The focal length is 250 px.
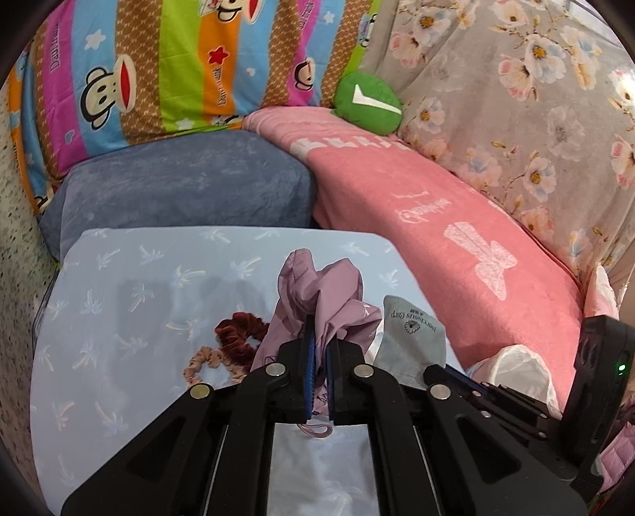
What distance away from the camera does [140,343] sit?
0.776 feet

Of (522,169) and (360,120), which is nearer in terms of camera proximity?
(522,169)

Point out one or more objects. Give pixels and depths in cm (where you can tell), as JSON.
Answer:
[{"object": "striped monkey-print pillow", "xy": [158, 66]}, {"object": "blue cushion", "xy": [178, 190], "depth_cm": 47.5}, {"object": "pink blanket", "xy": [437, 222], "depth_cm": 55.0}, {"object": "sock", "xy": [409, 338], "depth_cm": 17.4}, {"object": "dark red scrunchie", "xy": [238, 330], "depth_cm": 26.7}, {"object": "green cushion", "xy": [368, 102], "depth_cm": 96.8}]

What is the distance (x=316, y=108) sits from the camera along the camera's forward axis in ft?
3.177

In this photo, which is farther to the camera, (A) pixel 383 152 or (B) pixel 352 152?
(A) pixel 383 152

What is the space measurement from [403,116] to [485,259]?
89.1 centimetres

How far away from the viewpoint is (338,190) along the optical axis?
2.072ft

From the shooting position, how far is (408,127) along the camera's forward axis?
1027 mm

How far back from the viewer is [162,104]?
0.535 m

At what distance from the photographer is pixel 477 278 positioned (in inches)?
17.12

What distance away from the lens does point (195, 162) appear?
588 mm

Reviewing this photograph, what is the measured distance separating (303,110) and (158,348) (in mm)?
995

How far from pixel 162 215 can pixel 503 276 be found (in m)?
0.797

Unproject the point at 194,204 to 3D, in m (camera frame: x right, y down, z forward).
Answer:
(-0.274, -0.119, 0.492)

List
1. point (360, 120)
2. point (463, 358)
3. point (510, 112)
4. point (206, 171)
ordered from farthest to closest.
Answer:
point (360, 120) > point (510, 112) > point (206, 171) > point (463, 358)

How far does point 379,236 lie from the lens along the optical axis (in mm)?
526

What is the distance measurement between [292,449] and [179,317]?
214 mm

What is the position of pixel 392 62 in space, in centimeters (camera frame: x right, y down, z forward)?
(35.6, -94.8, 87.2)
